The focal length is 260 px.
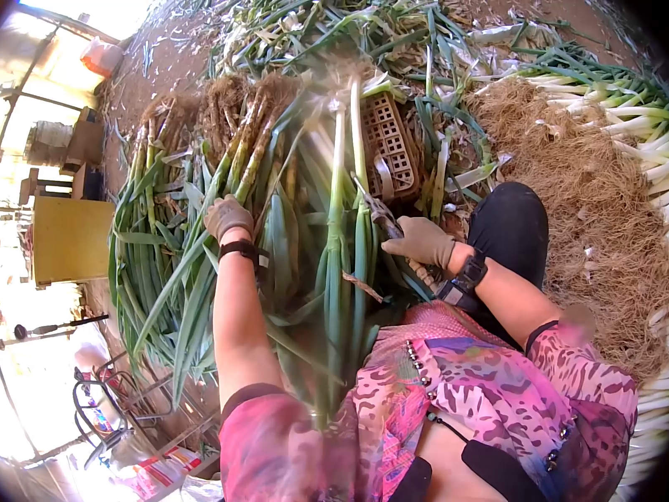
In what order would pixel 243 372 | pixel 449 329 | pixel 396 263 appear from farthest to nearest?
pixel 396 263 > pixel 449 329 > pixel 243 372

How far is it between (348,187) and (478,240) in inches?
12.48

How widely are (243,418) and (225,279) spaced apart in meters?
0.215

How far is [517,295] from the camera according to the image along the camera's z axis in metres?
0.301

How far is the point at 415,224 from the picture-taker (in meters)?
0.419

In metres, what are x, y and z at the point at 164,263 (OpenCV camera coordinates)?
(-0.507, 0.037, 0.650)

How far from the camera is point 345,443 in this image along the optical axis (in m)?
0.190

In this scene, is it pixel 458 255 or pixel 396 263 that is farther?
pixel 396 263

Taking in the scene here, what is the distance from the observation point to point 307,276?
59.5 cm

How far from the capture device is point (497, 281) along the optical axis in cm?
32.5

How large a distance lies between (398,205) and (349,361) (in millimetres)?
533

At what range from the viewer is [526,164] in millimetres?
623

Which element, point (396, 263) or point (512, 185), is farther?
point (396, 263)

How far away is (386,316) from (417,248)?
0.269 m

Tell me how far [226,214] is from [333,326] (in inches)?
11.38

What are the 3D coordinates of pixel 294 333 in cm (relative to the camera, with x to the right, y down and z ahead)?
(-7.6, 16.1, 47.9)

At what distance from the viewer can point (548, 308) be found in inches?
10.78

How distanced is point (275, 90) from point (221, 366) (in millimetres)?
721

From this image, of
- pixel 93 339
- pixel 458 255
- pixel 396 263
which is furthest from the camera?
pixel 93 339

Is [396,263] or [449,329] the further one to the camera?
[396,263]

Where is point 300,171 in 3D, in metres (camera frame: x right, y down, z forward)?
(-0.085, -0.202, 0.630)

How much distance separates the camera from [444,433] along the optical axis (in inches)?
7.24

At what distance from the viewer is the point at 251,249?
418 millimetres
